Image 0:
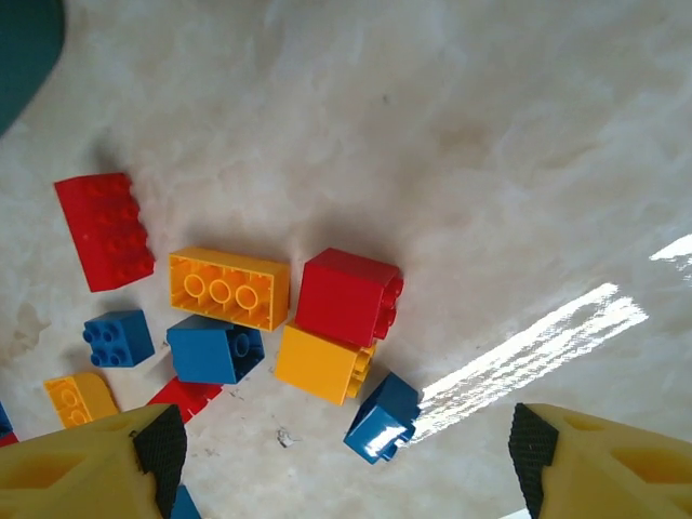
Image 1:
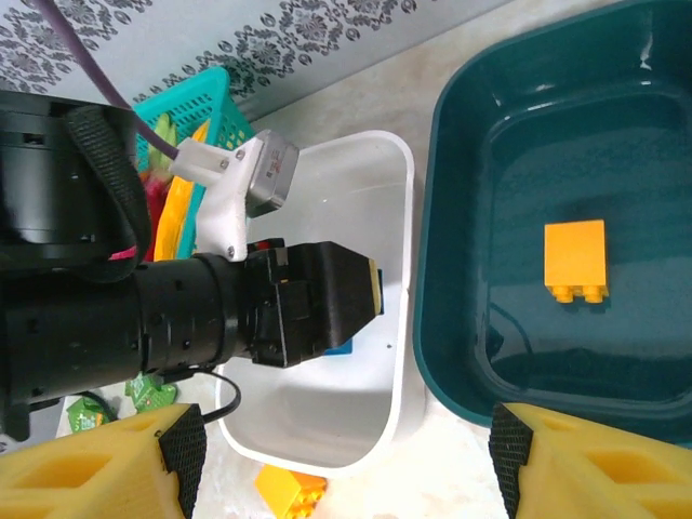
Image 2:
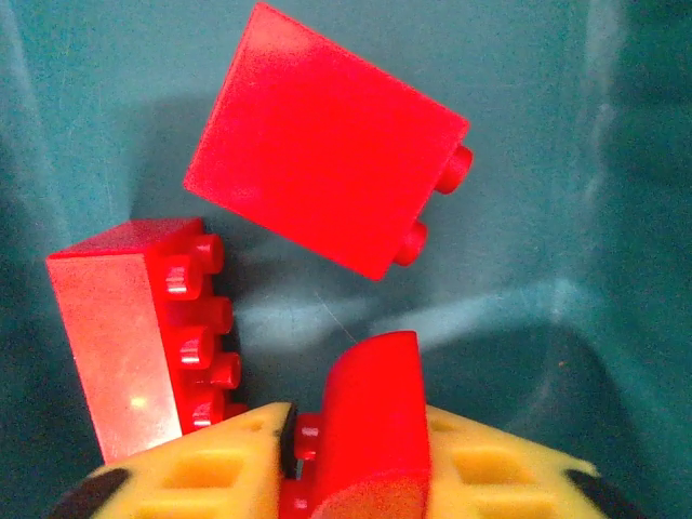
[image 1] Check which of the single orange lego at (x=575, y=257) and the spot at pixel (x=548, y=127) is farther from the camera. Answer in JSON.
{"value": "spot at pixel (x=548, y=127)"}
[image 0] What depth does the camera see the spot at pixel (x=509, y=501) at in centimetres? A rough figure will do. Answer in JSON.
{"value_cm": 23}
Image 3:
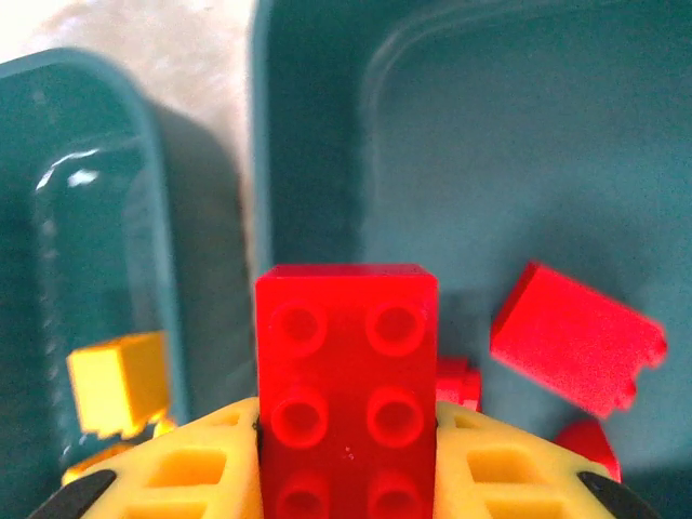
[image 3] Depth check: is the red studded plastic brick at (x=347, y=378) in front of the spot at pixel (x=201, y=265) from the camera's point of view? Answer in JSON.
{"value": true}
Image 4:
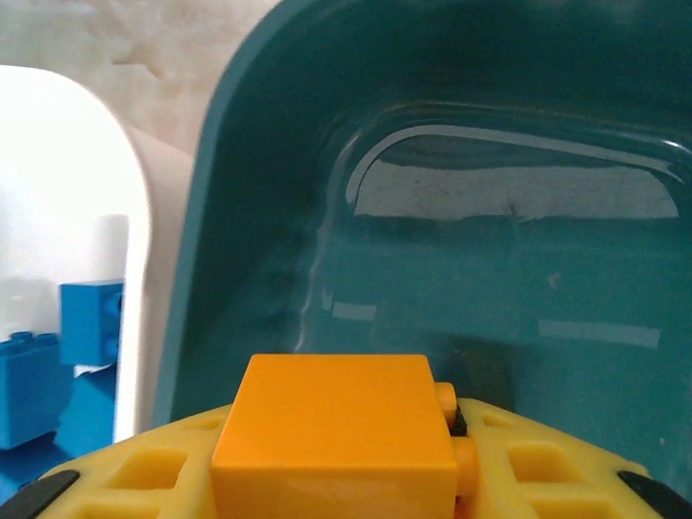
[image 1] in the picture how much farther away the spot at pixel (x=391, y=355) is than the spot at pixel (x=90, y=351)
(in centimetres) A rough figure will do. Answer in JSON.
{"value_cm": 16}
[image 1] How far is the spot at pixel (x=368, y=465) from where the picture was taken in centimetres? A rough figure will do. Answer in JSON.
{"value_cm": 25}
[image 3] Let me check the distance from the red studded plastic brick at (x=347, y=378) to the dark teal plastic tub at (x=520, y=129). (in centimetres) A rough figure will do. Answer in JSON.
{"value_cm": 13}
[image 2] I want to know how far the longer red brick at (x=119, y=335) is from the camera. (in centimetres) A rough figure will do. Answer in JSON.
{"value_cm": 8}
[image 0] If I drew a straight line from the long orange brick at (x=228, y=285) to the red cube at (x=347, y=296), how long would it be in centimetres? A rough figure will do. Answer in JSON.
{"value_cm": 7}
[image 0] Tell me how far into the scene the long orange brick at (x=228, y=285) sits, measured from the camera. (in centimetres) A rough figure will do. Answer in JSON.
{"value_cm": 22}
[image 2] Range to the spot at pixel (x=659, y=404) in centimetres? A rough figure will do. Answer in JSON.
{"value_cm": 9}
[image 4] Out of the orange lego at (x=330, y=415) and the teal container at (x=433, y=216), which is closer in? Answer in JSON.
{"value": "orange lego"}
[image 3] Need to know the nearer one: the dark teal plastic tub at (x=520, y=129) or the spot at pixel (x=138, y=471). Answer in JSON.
{"value": "spot at pixel (x=138, y=471)"}
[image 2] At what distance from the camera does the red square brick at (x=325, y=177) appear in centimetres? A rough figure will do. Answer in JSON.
{"value_cm": 7}
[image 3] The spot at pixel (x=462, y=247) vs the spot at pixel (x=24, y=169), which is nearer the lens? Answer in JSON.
{"value": "spot at pixel (x=462, y=247)"}
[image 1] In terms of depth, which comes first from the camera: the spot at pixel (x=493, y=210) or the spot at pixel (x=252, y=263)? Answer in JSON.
{"value": "spot at pixel (x=252, y=263)"}
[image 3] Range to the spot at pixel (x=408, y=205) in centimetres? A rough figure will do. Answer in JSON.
{"value_cm": 17}
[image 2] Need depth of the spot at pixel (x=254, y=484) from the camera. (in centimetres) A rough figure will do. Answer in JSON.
{"value_cm": 6}
